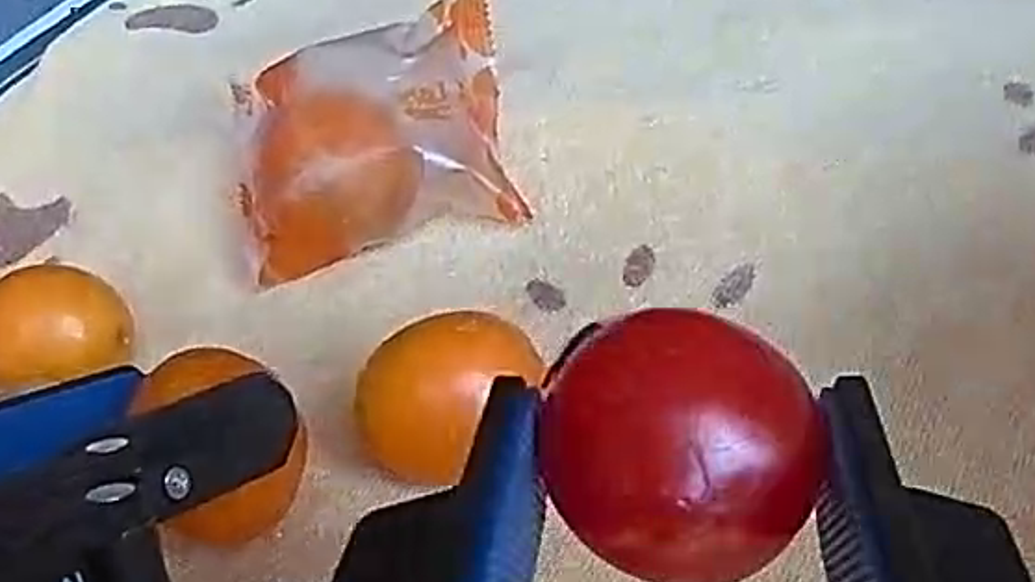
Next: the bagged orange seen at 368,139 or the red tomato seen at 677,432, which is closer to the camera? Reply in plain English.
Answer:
Of the bagged orange seen at 368,139 and the red tomato seen at 677,432, the lower depth value goes to the red tomato.
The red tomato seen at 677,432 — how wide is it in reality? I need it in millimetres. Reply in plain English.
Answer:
The real-world width of the red tomato seen at 677,432 is close to 30 millimetres.
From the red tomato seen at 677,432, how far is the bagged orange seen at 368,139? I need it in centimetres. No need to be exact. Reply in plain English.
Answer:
Taking depth into account, the red tomato seen at 677,432 and the bagged orange seen at 368,139 are 21 centimetres apart.
